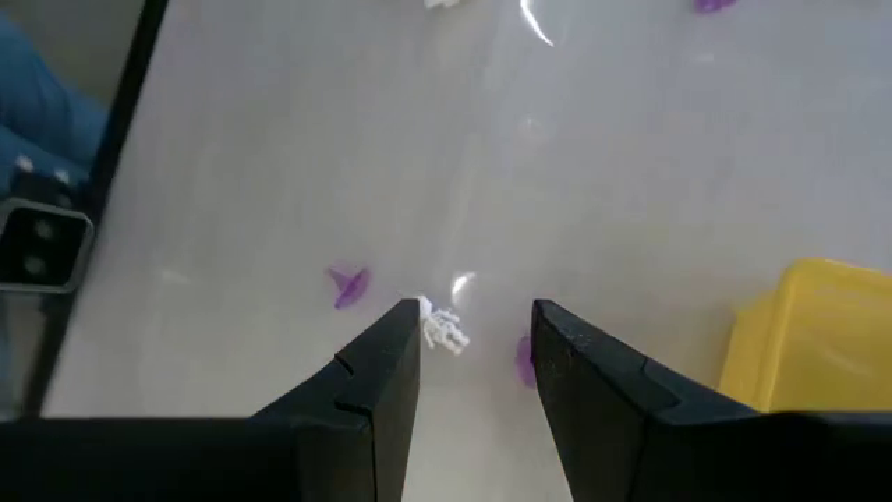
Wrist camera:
the small purple trinket located at 351,285 separation from fingertips (cm) = 13.5
